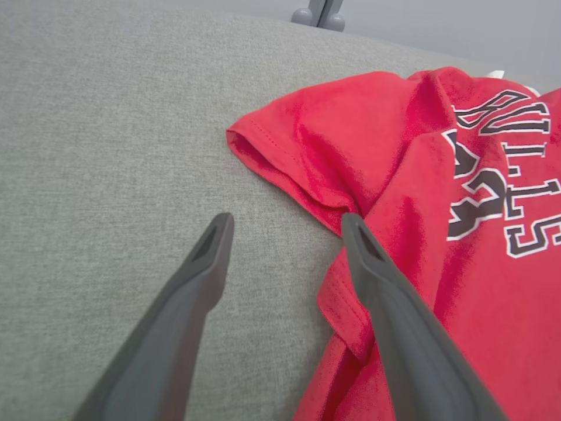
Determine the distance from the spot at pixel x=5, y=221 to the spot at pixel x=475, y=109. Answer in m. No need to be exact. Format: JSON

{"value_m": 0.32}

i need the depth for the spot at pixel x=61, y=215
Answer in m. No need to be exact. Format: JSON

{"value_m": 0.15}

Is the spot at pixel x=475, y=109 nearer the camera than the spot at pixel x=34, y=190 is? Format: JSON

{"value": false}

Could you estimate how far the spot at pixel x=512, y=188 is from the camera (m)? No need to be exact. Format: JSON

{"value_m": 0.20}

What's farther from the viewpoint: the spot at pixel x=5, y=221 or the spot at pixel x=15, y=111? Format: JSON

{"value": "spot at pixel x=15, y=111"}

